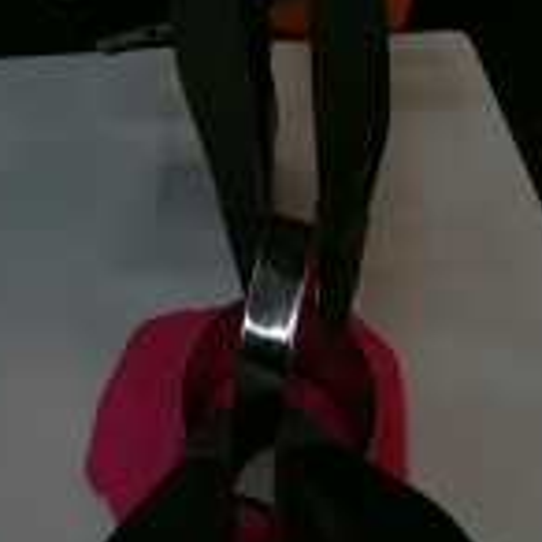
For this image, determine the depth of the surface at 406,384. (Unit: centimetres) 19.7 cm
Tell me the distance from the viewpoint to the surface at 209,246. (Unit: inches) 8.7 in
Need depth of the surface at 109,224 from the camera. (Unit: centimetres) 22.3 cm
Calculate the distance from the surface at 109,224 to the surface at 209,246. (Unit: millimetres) 40 mm
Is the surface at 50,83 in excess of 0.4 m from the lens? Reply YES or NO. NO
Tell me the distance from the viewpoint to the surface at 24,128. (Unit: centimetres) 24.7 cm
